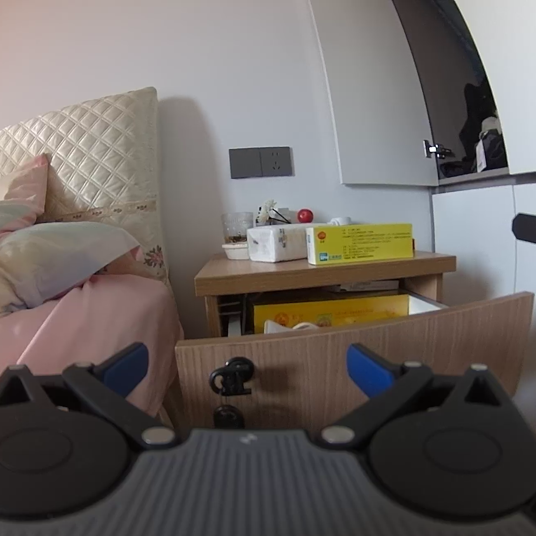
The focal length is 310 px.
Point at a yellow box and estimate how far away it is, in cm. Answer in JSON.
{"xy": [332, 244], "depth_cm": 41.7}
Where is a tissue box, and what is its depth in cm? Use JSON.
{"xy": [270, 243], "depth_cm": 48.9}
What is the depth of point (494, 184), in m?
0.59
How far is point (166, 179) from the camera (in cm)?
80.4
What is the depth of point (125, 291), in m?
0.49
